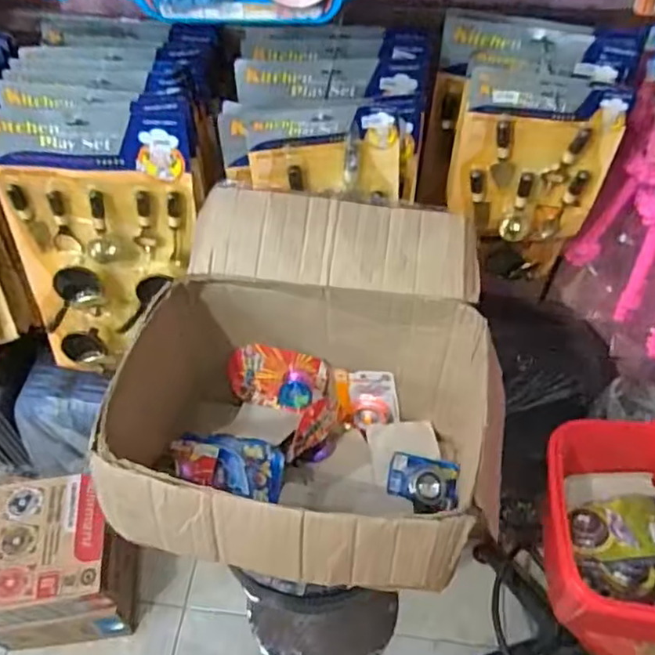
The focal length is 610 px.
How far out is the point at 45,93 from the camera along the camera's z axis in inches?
33.73

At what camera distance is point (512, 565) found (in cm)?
149.7

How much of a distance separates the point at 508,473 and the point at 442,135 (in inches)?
37.27

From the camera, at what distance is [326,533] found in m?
0.66

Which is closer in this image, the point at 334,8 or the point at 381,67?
the point at 334,8

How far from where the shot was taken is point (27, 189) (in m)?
0.89

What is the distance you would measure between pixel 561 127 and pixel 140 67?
605 mm

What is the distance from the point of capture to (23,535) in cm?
136.4

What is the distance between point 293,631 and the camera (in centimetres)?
150.9

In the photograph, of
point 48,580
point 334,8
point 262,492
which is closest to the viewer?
point 334,8

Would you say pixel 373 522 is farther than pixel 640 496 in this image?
No

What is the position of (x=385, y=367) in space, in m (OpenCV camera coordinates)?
(0.095, 0.065, 0.994)

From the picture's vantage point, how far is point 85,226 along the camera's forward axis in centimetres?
92.5

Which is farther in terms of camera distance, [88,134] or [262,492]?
[262,492]

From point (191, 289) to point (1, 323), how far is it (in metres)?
0.41

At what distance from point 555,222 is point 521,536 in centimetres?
94.7

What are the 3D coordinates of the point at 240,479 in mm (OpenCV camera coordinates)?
(-135, 238, 950)

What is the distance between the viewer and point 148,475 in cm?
68.4

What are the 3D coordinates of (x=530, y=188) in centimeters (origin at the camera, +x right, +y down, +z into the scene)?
(30.9, -21.2, 92.7)

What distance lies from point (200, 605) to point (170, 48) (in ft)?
4.29

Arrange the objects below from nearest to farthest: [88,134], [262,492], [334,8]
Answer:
[334,8] < [88,134] < [262,492]

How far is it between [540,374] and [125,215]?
3.086 feet

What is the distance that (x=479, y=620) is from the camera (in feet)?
4.84
